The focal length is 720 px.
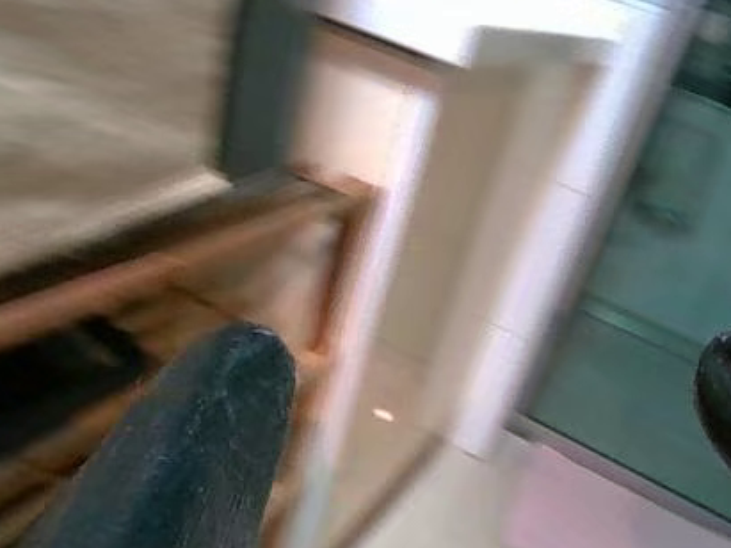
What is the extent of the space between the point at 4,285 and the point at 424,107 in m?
0.388

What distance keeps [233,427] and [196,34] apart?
380 millimetres

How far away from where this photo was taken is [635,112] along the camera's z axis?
102.6cm

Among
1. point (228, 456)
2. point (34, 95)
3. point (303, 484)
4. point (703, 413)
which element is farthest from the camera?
point (303, 484)

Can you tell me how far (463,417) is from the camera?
4.125 feet

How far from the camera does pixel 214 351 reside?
86 mm

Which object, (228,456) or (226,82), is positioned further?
(226,82)

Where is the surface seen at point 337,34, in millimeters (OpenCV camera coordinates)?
(-24, -216, 661)

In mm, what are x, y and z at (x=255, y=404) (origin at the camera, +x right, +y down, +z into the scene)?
(-13, 15, 86)

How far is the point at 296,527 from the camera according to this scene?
864 mm

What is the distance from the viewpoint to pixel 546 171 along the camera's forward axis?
3.468 feet

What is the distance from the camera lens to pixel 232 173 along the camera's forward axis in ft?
1.637

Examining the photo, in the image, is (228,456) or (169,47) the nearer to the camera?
(228,456)

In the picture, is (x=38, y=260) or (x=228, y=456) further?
(x=38, y=260)

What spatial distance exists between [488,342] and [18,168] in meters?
0.941

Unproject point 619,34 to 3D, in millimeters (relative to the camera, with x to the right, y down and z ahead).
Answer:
(364, -342, 1001)

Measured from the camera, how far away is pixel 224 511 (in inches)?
2.89

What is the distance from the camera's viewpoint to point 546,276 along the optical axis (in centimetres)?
113.1

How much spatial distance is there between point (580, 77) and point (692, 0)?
251mm

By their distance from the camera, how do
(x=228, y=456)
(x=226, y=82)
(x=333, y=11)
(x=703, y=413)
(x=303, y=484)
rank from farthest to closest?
(x=303, y=484) → (x=333, y=11) → (x=226, y=82) → (x=703, y=413) → (x=228, y=456)

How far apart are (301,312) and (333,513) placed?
31.8cm

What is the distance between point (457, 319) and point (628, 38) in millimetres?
469

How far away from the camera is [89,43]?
0.356m
